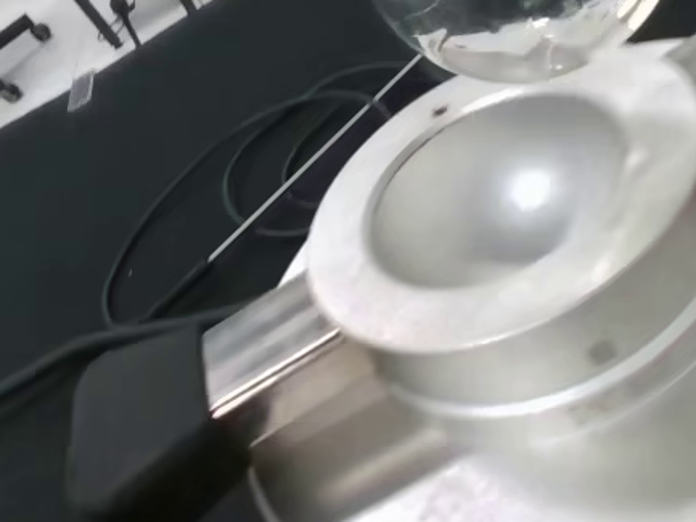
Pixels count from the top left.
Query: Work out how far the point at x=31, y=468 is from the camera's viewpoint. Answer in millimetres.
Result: about 420 millimetres
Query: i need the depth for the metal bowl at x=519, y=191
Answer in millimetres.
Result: about 184 millimetres
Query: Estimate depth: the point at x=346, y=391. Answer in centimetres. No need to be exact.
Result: about 19 centimetres
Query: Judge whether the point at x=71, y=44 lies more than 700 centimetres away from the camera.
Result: no
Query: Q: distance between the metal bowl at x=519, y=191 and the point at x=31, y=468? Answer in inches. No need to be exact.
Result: about 12 inches
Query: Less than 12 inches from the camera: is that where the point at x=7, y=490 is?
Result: no
